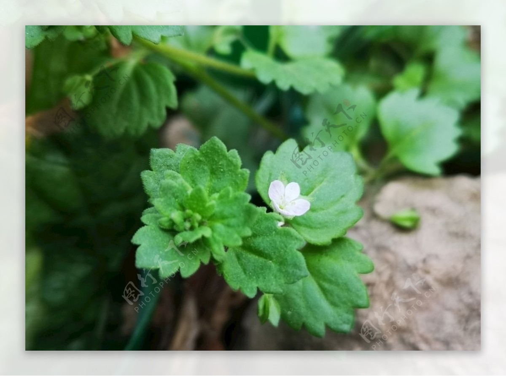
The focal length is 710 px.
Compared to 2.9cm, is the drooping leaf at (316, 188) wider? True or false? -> false
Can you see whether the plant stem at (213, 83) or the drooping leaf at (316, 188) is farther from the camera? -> plant stem
